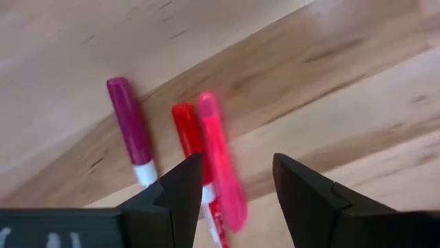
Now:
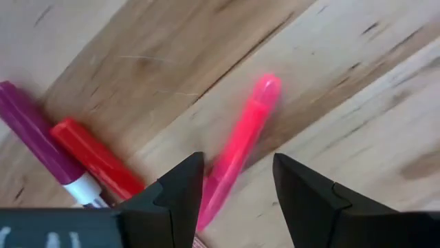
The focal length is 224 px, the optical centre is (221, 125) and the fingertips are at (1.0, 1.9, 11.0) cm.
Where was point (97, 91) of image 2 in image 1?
[194, 98]
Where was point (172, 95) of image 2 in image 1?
[251, 113]
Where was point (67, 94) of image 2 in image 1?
[167, 95]
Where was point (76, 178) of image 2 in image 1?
[144, 162]
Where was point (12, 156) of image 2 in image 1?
[105, 131]
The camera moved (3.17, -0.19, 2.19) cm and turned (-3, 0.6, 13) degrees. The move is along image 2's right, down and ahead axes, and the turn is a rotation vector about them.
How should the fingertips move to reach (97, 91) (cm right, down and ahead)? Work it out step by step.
Same point in image 1: (194, 98)
Lens distortion: small
Corrected for the turn = (194, 98) rotated by (3, -0.6, -13) degrees = (185, 93)
Shift in x = 185 - 97 = 88 px
Pixels from centre = 185 - 221 = -36 px
Depth = (focal length * move right - pixels from centre * move ahead) / shift = (224 * 3.17 - (-36) * 2.19) / 88 = (710.08 - (-78.84)) / 88 = 788.92 / 88 = 9.0 cm
Right of the camera = (x - centre x) * depth / focal length = (97 - 221) * 9.0 / 224 = -5.0 cm
Down from the camera = (y - centre y) * depth / focal length = (91 - 125) * 9.0 / 224 = -1.4 cm
From the fingertips = (right, down, depth) - fingertips = (-5.0, -1.4, 9.0) - (1.0, 1.9, 11.0) = (-6.0, -3.3, -2.0) cm
Would the fingertips close on that exact spot? no
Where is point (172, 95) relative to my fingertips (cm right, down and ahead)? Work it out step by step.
Same point in image 1: (251, 113)
Lens distortion: small
Corrected for the turn = (251, 113) rotated by (3, -0.6, -13) degrees = (244, 95)
Shift in x = 244 - 172 = 72 px
Pixels from centre = 244 - 221 = 23 px
Depth = (focal length * move right - pixels from centre * move ahead) / shift = (224 * 3.17 - 23 * 2.19) / 72 = (710.08 - 50.37) / 72 = 659.71 / 72 = 9.2 cm
Right of the camera = (x - centre x) * depth / focal length = (172 - 221) * 9.2 / 224 = -2.0 cm
Down from the camera = (y - centre y) * depth / focal length = (95 - 125) * 9.2 / 224 = -1.2 cm
From the fingertips = (right, down, depth) - fingertips = (-2.0, -1.2, 9.2) - (1.0, 1.9, 11.0) = (-3.0, -3.1, -1.8) cm
Would the fingertips close on that exact spot? no
